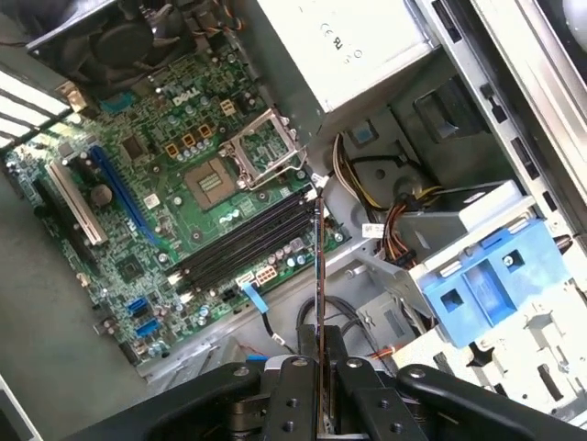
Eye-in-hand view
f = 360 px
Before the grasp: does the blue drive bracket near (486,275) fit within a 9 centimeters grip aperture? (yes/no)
yes
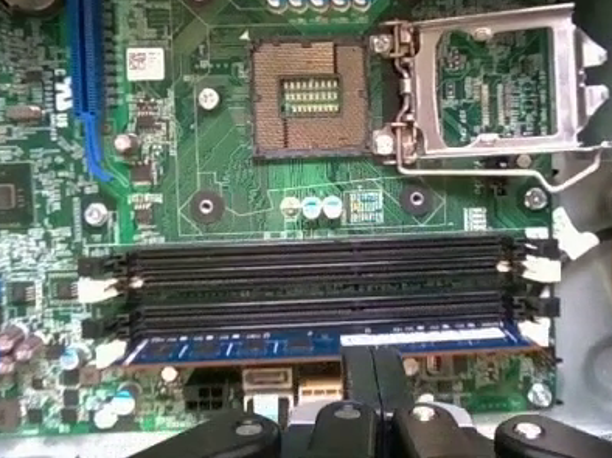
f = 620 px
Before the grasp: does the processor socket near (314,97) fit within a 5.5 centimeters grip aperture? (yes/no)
yes
